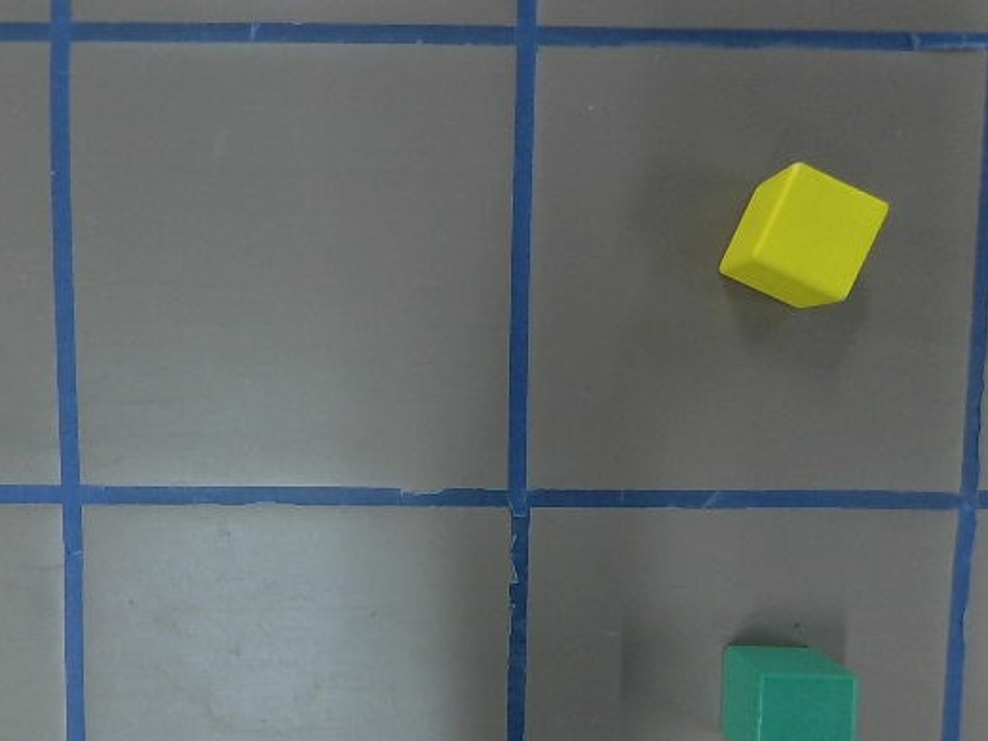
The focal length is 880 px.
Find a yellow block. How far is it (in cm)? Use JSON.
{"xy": [808, 227], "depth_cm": 41.6}
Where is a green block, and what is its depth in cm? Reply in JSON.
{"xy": [787, 698], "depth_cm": 43.3}
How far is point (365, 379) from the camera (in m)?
0.471
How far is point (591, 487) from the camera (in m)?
0.476
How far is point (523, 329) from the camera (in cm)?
46.9
